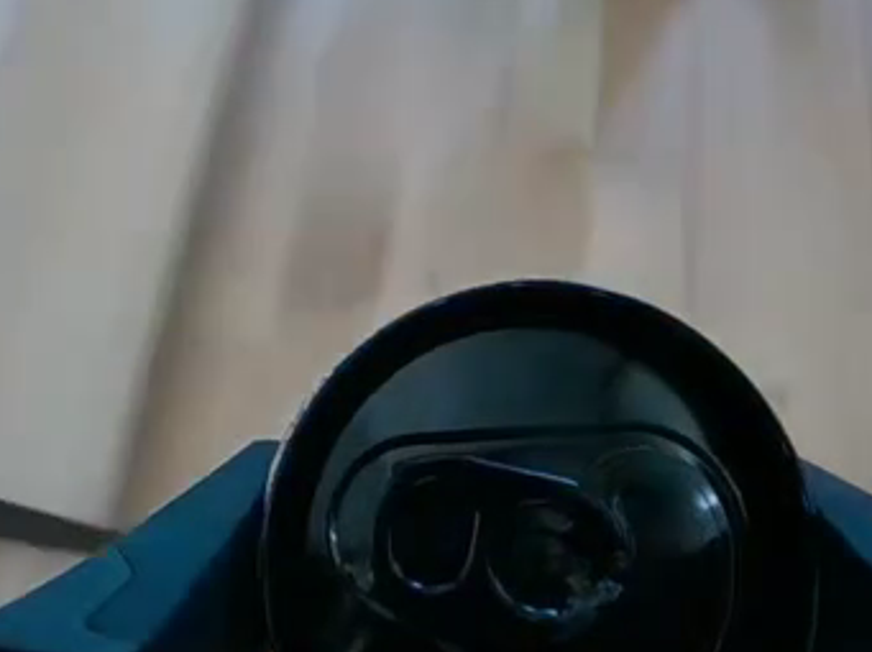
**Question:** Are my finger tips less than 1 cm off from the black can located at 535,533? Reply YES or NO.
**Answer:** NO.

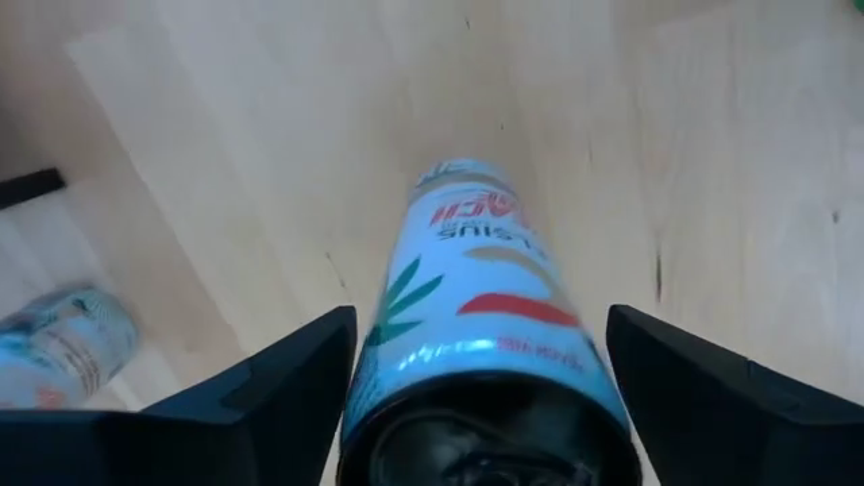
**Question:** Are my finger tips less than 2 cm off from the slim white can located at 481,336? Reply YES or NO.
**Answer:** NO.

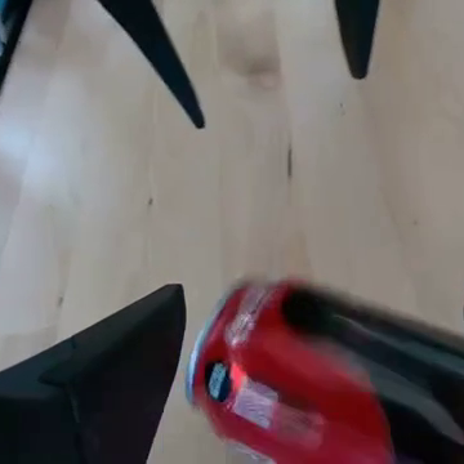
**Question:** Are my finger tips less than 8 cm off from the can located at 288,375? Reply YES or NO.
**Answer:** YES.

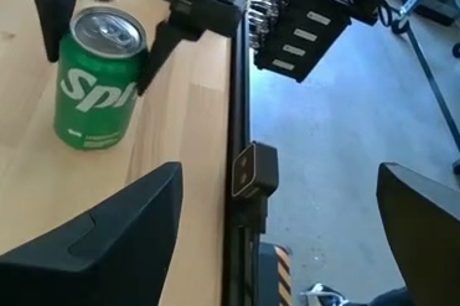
**Question:** Are my finger tips less than 15 cm off from the upright green can located at 98,77? Reply YES or NO.
**Answer:** NO.

